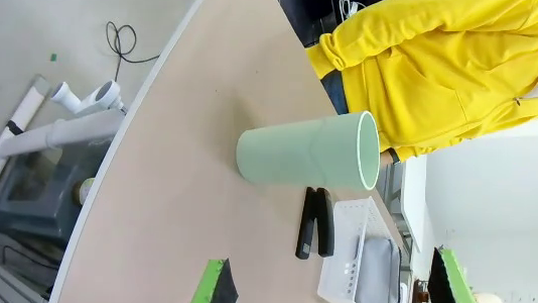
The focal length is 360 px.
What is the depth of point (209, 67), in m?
0.40
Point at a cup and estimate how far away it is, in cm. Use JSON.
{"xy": [309, 149], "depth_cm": 38.9}
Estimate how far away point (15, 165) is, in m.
0.83
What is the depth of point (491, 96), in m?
0.79
